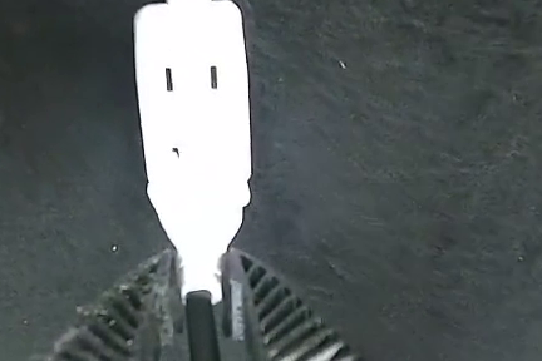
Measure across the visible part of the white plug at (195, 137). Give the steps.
Physical size ~ 2.7 cm
Edges: (144, 143), (249, 132)
Size in pixels = sqrt((249 - 144)**2 + (143 - 132)**2) = 106 px
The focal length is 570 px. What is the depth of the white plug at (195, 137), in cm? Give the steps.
Depth = focal length * physical size / size in pixels = 570 * 2.7 / 106 = 14.5 cm
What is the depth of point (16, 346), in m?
0.209
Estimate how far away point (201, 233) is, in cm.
13.8
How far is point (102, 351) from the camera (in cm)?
9.9
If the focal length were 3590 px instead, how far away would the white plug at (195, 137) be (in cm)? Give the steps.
Depth = focal length * physical size / size in pixels = 3590 * 2.7 / 106 = 91.4 cm
